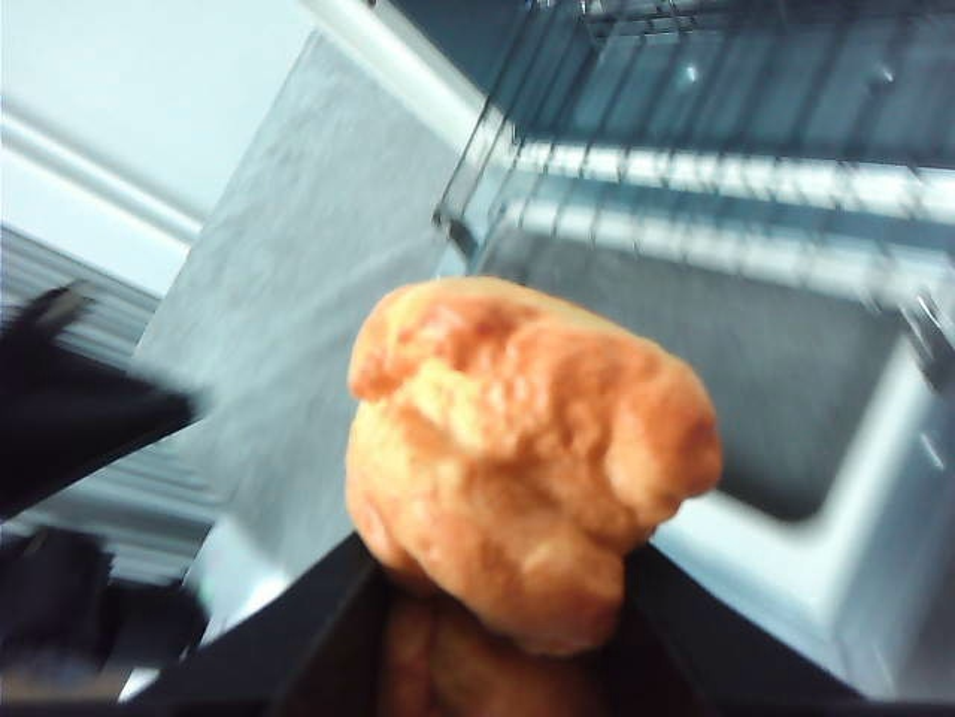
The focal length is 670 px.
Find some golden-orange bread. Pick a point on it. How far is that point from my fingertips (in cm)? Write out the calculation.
Where the fingertips would meet: at (495, 518), depth ~ 12.3 cm
Golden-orange bread: at (528, 436), depth ~ 7.8 cm
Forward = object depth - fingertip depth = 7.8 - 12.3 = -4.5 cm
Right of the fingertips ~ 0.4 cm
Down from the fingertips ~ -2.0 cm
Straight-line distance = sqrt(forward**2 + right**2 + down**2) = sqrt((-4.5)**2 + 0.4**2 + (-2.0)**2) = 4.9 cm
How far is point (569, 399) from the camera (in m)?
0.079
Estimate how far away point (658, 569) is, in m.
0.093
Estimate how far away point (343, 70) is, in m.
0.715
